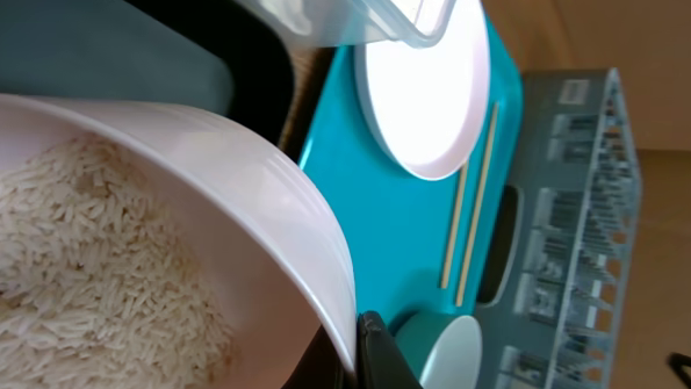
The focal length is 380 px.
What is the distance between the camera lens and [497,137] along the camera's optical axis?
45.4cm

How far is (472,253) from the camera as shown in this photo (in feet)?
1.409

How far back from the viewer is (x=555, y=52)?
0.588m

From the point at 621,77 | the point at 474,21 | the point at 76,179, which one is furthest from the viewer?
the point at 621,77

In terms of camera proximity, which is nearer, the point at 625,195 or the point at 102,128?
the point at 102,128

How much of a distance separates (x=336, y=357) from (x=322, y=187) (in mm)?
194

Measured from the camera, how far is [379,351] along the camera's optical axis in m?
0.070

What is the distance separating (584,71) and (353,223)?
0.377 m

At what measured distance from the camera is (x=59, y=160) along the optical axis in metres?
0.109

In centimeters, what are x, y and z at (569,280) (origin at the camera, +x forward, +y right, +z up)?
(40.7, 24.7, -9.5)

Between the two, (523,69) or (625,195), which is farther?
(625,195)

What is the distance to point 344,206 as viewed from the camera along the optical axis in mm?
276

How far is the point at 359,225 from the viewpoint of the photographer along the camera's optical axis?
29.0 cm

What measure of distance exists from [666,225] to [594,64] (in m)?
0.512

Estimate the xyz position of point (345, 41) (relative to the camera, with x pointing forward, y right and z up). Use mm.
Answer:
(190, 0, 77)

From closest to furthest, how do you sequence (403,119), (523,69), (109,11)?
(109,11) < (403,119) < (523,69)

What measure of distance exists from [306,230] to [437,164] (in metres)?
0.280

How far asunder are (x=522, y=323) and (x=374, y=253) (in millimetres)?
231

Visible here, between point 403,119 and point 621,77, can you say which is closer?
point 403,119

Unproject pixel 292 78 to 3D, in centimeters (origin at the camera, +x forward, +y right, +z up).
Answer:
(18.4, -2.6, 5.7)

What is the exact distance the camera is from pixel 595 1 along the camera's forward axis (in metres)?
0.542

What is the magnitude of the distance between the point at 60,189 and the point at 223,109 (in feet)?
0.337

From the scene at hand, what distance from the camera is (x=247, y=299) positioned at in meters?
0.130
